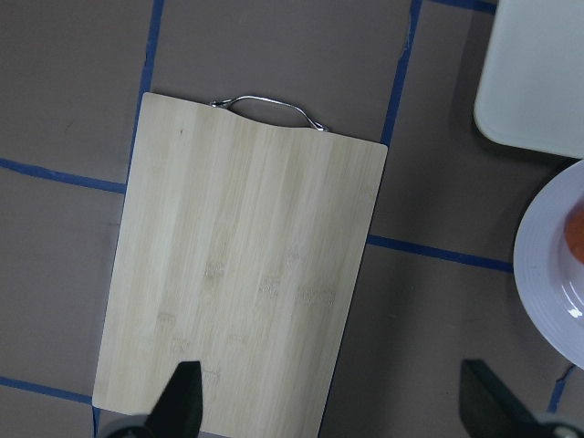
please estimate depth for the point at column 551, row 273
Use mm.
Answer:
Around 415 millimetres
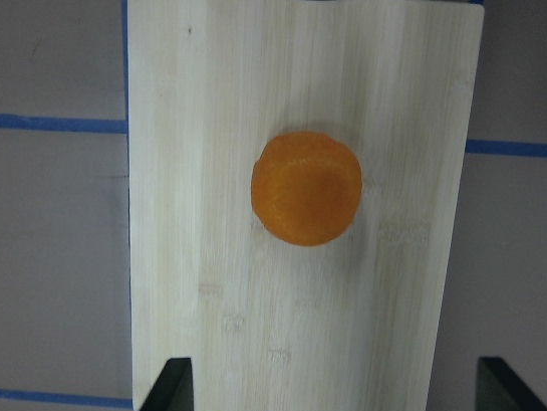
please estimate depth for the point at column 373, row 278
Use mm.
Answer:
Around 310 millimetres
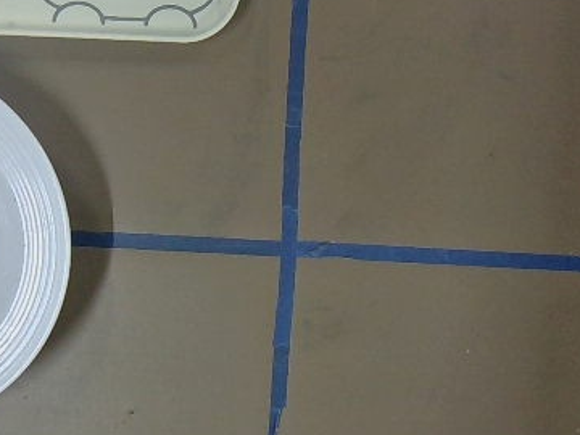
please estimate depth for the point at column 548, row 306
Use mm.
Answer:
Around 476 millimetres
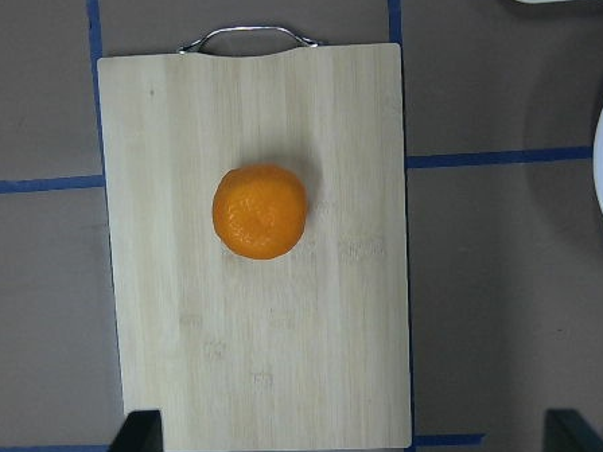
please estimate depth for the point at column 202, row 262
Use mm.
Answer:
Around 509 millimetres
